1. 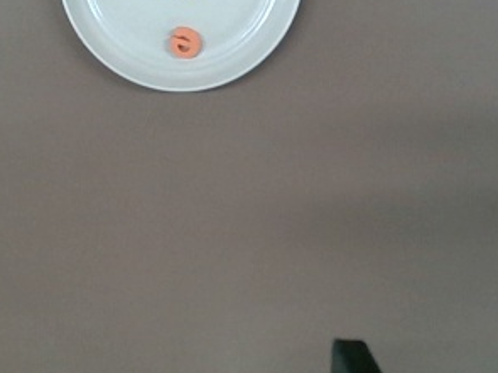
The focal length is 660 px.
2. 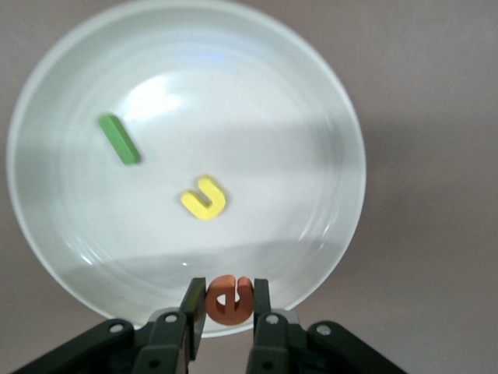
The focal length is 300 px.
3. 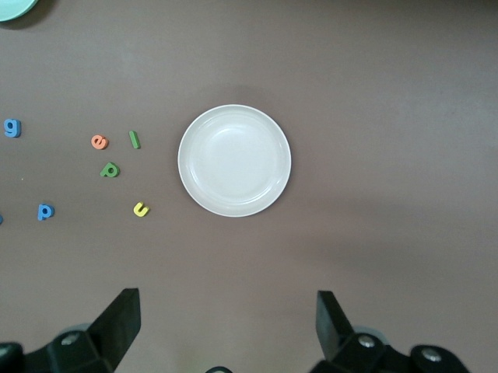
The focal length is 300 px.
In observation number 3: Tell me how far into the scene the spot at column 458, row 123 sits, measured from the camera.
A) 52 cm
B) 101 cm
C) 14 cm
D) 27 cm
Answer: A) 52 cm
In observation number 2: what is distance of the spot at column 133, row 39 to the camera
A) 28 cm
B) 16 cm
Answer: B) 16 cm
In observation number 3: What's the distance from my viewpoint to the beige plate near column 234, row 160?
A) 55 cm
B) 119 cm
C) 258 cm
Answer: A) 55 cm
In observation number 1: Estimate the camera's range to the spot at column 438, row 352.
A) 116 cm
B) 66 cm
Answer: B) 66 cm
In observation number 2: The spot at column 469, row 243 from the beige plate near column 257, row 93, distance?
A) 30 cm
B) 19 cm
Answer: B) 19 cm
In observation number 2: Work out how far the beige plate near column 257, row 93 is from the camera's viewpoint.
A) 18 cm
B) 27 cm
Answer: A) 18 cm
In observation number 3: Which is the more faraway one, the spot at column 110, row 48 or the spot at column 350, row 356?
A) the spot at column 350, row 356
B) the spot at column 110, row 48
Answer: B) the spot at column 110, row 48
